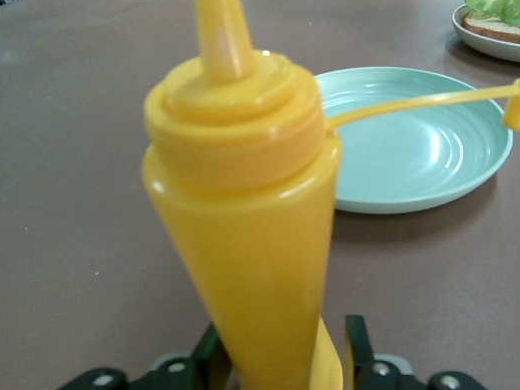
[request] Looking down the gripper's axis, how far ahead of the tips is the mint-green plate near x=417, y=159?
A) 509 millimeters
B) 266 millimeters
C) 139 millimeters
[reply] C
[request] What's the straight-line gap from fingertip to the yellow squeeze bottle near x=242, y=158?
A) 116 millimeters
B) 908 millimeters
C) 457 millimeters
D) 230 millimeters
[reply] A
[request] What planar nudge makes the fingers point straight at the mint-green plate?
A) left 89 millimeters; down 72 millimeters
B) right 89 millimeters; down 72 millimeters
C) left 89 millimeters; up 72 millimeters
D) right 89 millimeters; up 72 millimeters
[reply] D
